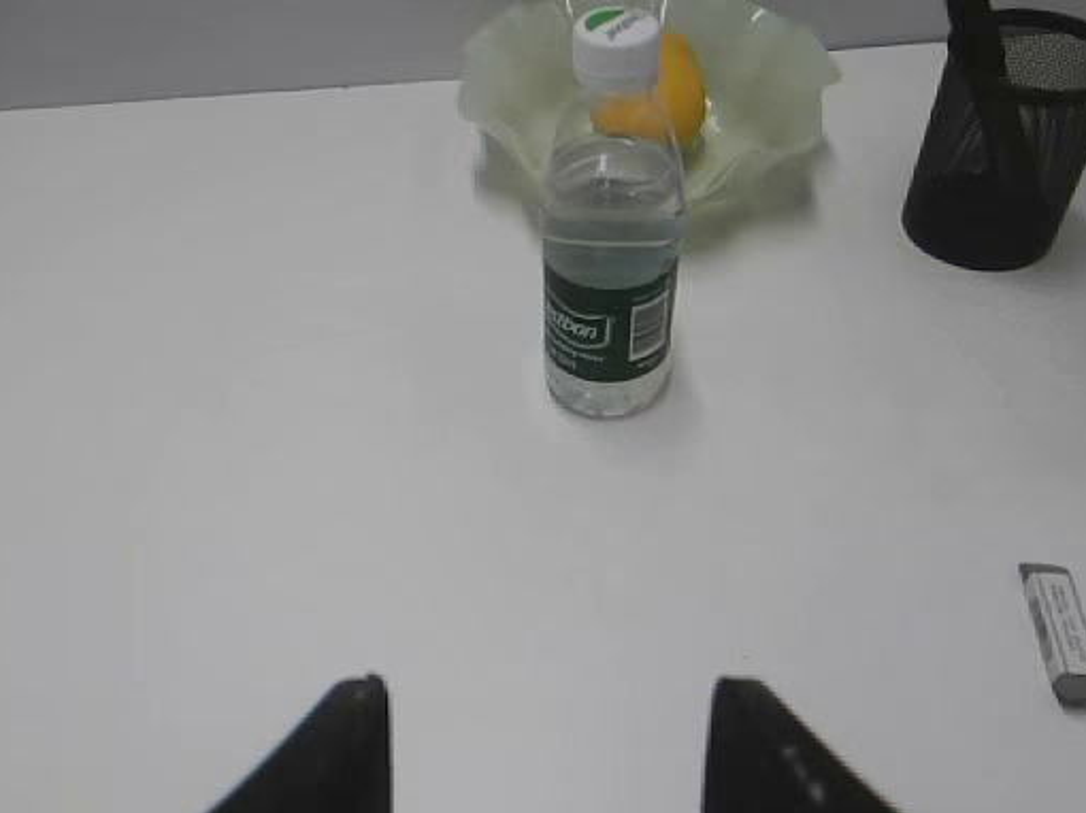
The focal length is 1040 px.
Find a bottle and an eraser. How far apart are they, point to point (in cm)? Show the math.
Bottle: pixel (614, 179), depth: about 40.1 cm
Eraser: pixel (1048, 586), depth: about 40.7 cm
Difference across the image: about 22.9 cm
Depth difference = 40.7 - 40.1 = 0.6 cm
Distance = sqrt(difference across the image^2 + depth difference^2) = sqrt(22.9^2 + 0.6^2) = 22.9 cm
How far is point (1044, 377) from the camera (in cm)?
49.5
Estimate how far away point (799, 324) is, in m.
0.523
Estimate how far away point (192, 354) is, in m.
0.518
